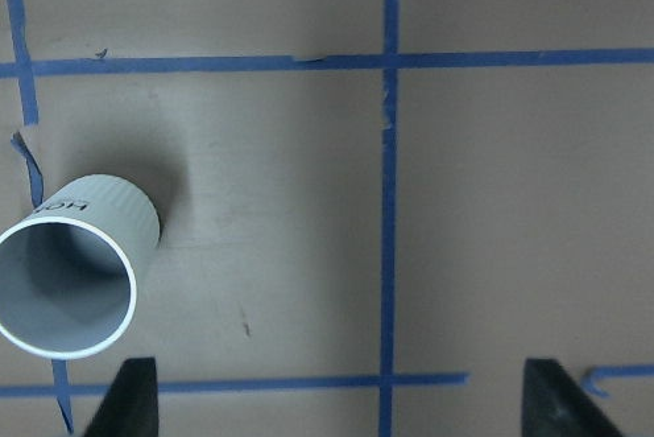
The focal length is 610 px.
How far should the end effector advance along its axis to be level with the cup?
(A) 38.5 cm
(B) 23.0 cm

B

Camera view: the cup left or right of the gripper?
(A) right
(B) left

B

